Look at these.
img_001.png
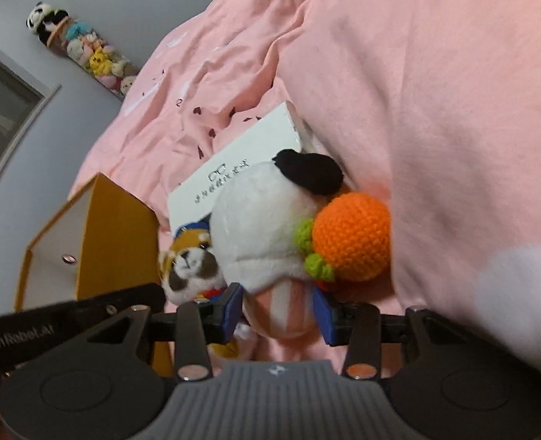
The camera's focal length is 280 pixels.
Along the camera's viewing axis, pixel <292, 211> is 0.15 meters out.
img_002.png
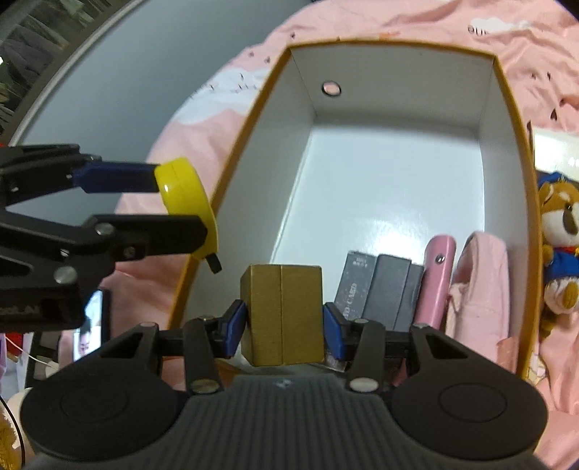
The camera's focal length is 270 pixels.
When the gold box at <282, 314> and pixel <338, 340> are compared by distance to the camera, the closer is pixel <338, 340>.
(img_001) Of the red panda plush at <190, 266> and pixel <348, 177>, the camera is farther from the red panda plush at <190, 266>.
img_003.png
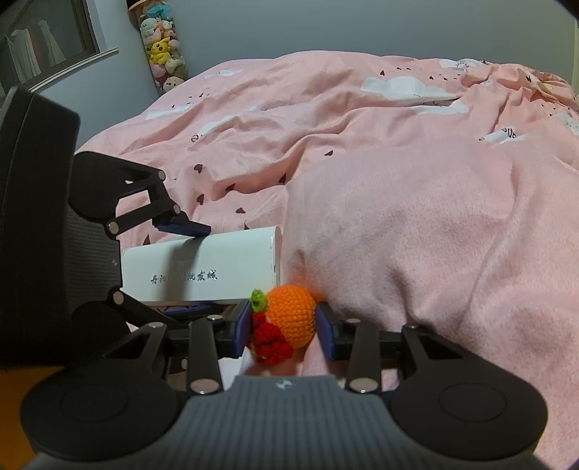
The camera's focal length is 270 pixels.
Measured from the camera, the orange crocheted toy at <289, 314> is 0.13 meters away.
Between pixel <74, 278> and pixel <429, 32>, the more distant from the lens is pixel <429, 32>.
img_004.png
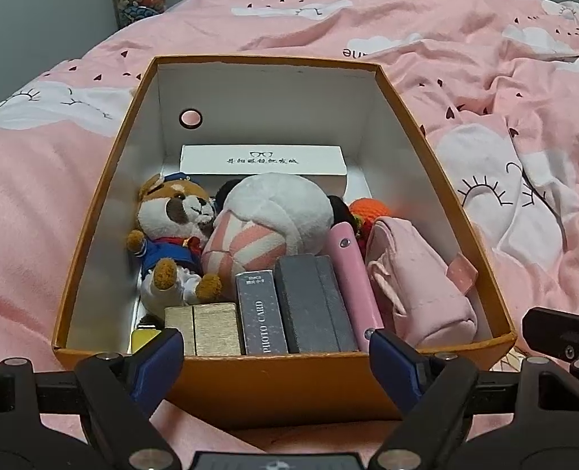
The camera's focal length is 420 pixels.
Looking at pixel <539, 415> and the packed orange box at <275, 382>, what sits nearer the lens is pixel <539, 415>.
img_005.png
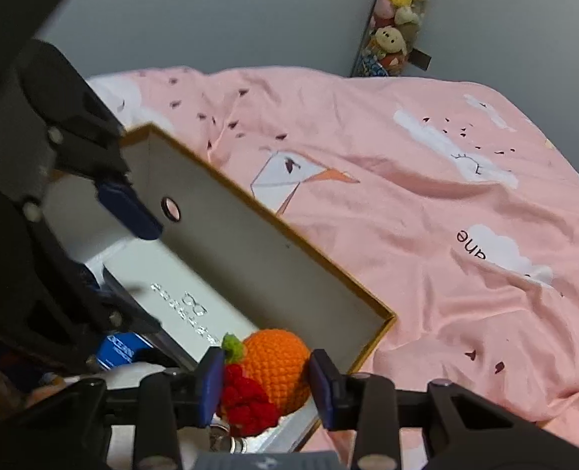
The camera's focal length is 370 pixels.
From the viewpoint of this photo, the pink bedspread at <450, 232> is 0.44 meters away.
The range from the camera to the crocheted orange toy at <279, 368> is 0.14 meters.
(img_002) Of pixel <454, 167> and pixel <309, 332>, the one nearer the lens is pixel <309, 332>.
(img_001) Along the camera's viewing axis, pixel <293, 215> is 0.15 meters out.
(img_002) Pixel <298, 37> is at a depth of 0.43 meters.
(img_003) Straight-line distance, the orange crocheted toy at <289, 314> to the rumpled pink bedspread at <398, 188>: 0.08 meters.
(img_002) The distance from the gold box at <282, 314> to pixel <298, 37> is 0.54 meters.
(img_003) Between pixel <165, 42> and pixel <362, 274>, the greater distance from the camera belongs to pixel <165, 42>.
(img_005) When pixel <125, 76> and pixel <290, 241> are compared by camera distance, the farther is pixel <125, 76>.
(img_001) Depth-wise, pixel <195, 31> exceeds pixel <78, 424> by 0.47 meters.
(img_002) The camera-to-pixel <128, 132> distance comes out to 1.05 meters.
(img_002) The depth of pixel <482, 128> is 0.22 meters.
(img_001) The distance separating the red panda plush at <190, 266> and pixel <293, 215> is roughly 0.10 meters.
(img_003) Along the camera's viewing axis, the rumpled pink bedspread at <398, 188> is 0.13 meters out.
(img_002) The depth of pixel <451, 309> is 0.14 meters.
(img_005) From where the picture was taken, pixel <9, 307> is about 0.09 meters away.
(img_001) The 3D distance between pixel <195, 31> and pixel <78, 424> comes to 0.66 meters.
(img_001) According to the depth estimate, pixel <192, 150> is 0.31 meters from the camera.
